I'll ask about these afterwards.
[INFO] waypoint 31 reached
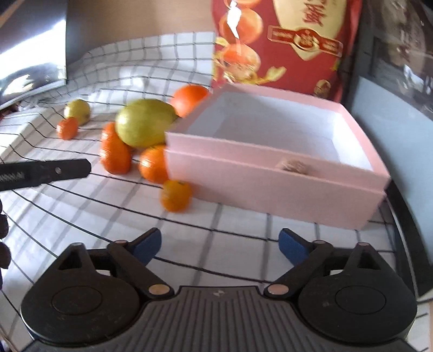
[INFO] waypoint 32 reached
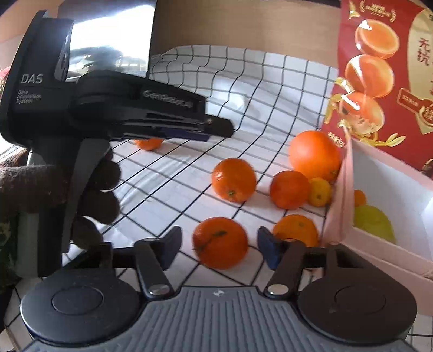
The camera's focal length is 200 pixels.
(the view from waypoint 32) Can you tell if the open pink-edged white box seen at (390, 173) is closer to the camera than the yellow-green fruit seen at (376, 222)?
no
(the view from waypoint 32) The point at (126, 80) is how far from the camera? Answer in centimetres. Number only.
8.6
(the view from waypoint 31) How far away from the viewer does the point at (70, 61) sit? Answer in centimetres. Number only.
43.5
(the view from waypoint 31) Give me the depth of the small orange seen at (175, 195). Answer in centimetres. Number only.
17.3
